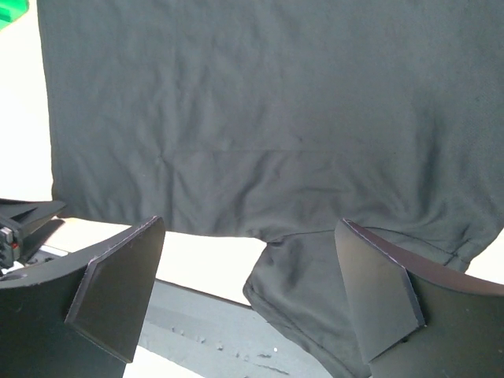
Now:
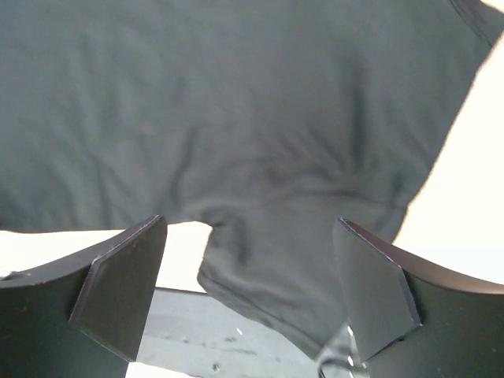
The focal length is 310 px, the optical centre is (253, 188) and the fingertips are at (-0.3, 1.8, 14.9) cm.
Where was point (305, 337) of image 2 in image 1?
[342, 367]
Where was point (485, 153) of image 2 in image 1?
out of view
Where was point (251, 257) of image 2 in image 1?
[301, 280]
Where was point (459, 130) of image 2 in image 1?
out of view
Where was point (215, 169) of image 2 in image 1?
[281, 192]
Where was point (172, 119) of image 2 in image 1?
[248, 140]
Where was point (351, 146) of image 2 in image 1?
[419, 192]
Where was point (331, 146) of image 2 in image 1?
[398, 188]
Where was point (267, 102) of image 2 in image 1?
[341, 138]
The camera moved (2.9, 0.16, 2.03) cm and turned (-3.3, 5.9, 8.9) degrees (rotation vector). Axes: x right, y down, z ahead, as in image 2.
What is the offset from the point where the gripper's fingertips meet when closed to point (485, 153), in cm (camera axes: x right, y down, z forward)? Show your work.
In image 1: out of view, so can't triangulate
Depth by eye ~ 19.8 cm
Right of the camera ~ 15.1 cm
Down from the camera ~ -2.3 cm
Offset = (right, down, depth) - fingertips = (15.1, -2.3, 19.8) - (-0.3, 1.8, 14.9) = (15.4, -4.1, 4.9) cm
If I closed now, would that point be between the fingertips? no
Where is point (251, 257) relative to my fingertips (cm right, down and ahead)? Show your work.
In image 1: (301, 280)
Lens distortion: small
With the camera's turn undone = (301, 280) rotated by (3.3, -5.9, -8.9) degrees = (280, 254)
Shift in x = 280 - 251 = 29 px
Pixels from centre = 280 - 253 = 27 px
Depth = (focal length * move right - pixels from centre * move ahead) / shift = (310 * 2.9 - 27 * 2.03) / 29 = (899 - 54.81) / 29 = 844.19 / 29 = 29.1 cm
Right of the camera = (x - centre x) * depth / focal length = (251 - 253) * 29.1 / 310 = -0.2 cm
Down from the camera = (y - centre y) * depth / focal length = (257 - 188) * 29.1 / 310 = 6.5 cm
Offset = (right, down, depth) - fingertips = (-0.2, 6.5, 29.1) - (-0.3, 1.8, 14.9) = (0.1, 4.7, 14.2) cm
If I closed now, would that point be between the fingertips? no
